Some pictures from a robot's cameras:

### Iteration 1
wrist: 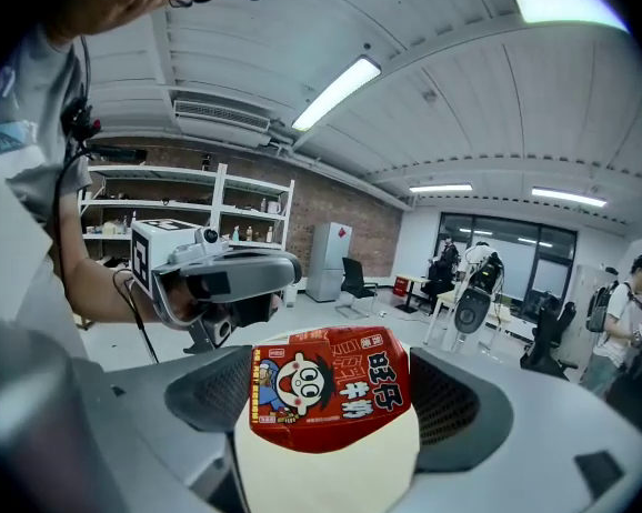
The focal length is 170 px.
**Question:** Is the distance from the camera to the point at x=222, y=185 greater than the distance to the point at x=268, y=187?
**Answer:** No

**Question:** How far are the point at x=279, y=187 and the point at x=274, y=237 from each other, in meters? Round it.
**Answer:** Taking depth into account, the point at x=279, y=187 and the point at x=274, y=237 are 0.8 m apart.

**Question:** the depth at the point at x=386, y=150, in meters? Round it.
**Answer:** The distance between the lens and the point at x=386, y=150 is 2.4 m.

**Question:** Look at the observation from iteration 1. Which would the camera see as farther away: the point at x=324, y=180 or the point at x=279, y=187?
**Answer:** Of the point at x=324, y=180 and the point at x=279, y=187, the one sitting further away is the point at x=324, y=180.


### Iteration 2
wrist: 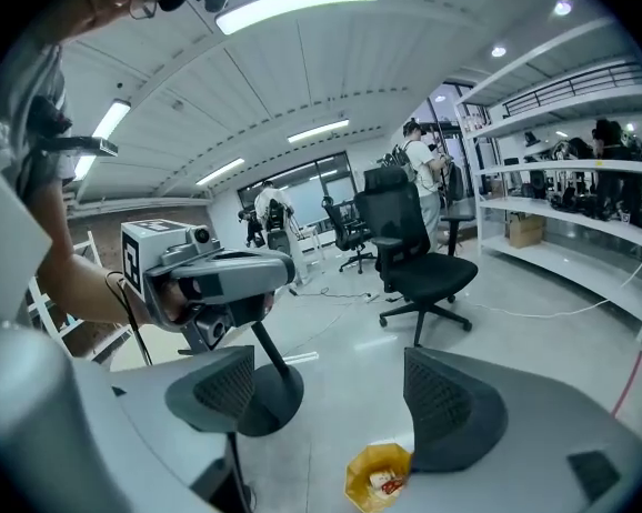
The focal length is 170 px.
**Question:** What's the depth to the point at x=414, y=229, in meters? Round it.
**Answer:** Judging by eye, the point at x=414, y=229 is 1.1 m from the camera.

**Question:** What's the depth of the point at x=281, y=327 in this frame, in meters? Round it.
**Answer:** The z-distance from the camera to the point at x=281, y=327 is 1.7 m.

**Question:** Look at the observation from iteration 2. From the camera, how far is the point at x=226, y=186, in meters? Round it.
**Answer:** From the lens, the point at x=226, y=186 is about 4.3 m away.


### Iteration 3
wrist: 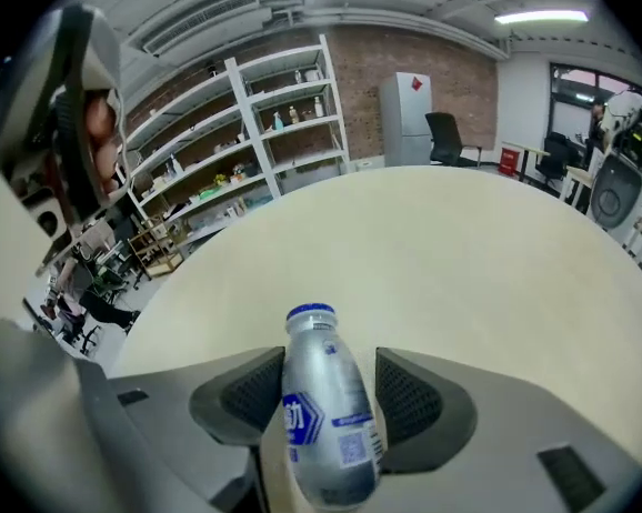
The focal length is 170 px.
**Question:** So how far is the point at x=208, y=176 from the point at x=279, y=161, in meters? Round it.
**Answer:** The actual distance between the point at x=208, y=176 and the point at x=279, y=161 is close to 1.0 m.

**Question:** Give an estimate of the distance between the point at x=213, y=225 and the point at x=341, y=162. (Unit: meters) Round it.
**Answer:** The segment joining the point at x=213, y=225 and the point at x=341, y=162 has a length of 2.1 m.


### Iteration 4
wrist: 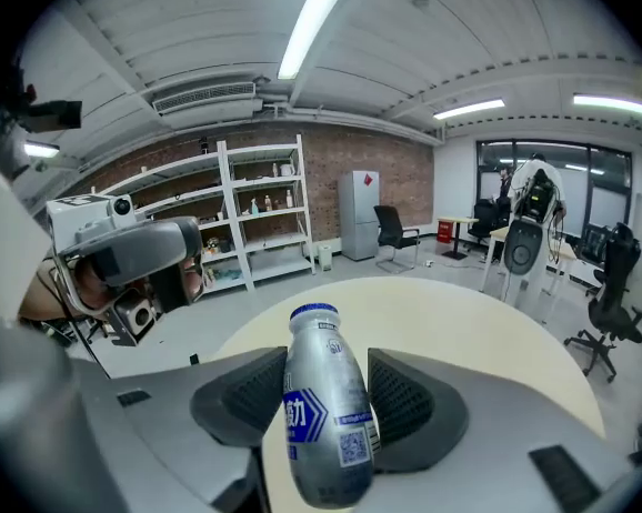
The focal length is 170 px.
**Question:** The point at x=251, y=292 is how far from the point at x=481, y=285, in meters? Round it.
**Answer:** The 3D distance between the point at x=481, y=285 and the point at x=251, y=292 comes to 2.9 m.

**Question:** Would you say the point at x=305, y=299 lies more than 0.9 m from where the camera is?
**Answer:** No

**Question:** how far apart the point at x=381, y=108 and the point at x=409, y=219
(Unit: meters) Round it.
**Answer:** The Euclidean distance from the point at x=381, y=108 to the point at x=409, y=219 measures 2.4 m.

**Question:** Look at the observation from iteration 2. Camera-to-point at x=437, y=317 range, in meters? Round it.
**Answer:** Looking through the camera, the point at x=437, y=317 is about 1.1 m away.

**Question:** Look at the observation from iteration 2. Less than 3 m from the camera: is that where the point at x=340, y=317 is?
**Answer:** Yes

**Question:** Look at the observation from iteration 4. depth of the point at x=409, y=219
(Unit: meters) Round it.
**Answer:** The point at x=409, y=219 appears at a camera distance of 3.6 m.

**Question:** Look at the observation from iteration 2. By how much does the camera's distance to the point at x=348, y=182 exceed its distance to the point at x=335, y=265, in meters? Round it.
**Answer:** The additional distance from the camera to the point at x=348, y=182, beyond the point at x=335, y=265, is 1.5 m.

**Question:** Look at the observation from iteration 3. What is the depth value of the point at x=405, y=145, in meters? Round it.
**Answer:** Looking through the camera, the point at x=405, y=145 is about 1.8 m away.

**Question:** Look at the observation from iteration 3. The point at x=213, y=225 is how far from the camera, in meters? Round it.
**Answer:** Relative to the camera, the point at x=213, y=225 sits at a depth of 2.2 m.

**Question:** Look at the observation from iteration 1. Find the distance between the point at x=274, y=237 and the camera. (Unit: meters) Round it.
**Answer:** From where the picture was taken, the point at x=274, y=237 is about 2.7 m away.

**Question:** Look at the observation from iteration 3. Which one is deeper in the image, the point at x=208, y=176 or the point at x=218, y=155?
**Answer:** Of the point at x=218, y=155 and the point at x=208, y=176, the one sitting further away is the point at x=208, y=176.

